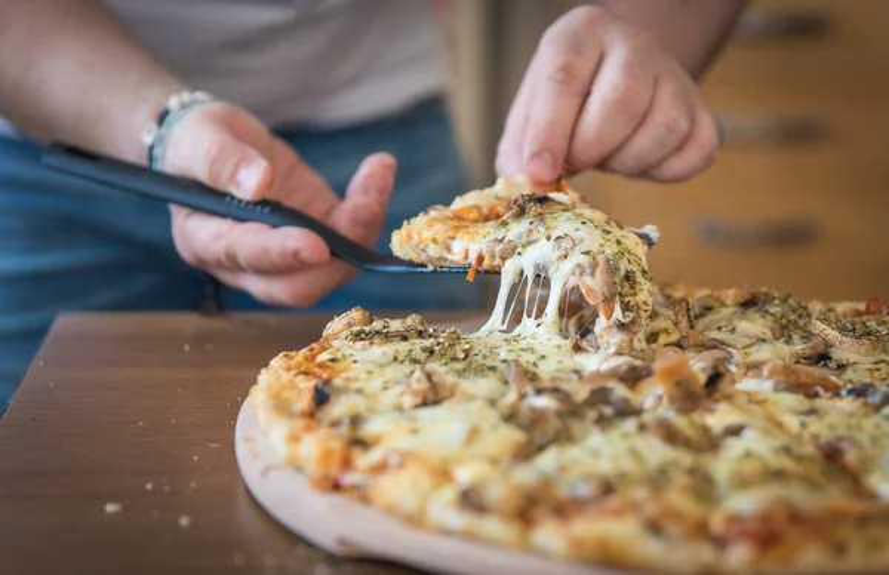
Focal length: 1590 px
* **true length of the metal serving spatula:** 34.3 cm
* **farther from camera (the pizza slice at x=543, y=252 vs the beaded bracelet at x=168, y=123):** the beaded bracelet
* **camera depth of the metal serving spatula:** 89.6 cm
